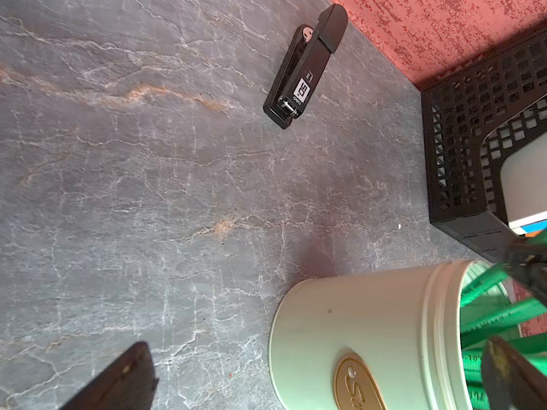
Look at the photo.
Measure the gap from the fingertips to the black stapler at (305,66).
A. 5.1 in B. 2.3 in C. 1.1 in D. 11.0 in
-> D
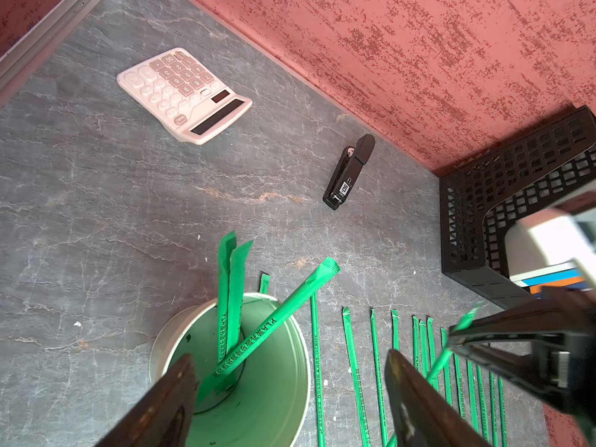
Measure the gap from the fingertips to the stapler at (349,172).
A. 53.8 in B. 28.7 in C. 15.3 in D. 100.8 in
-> C
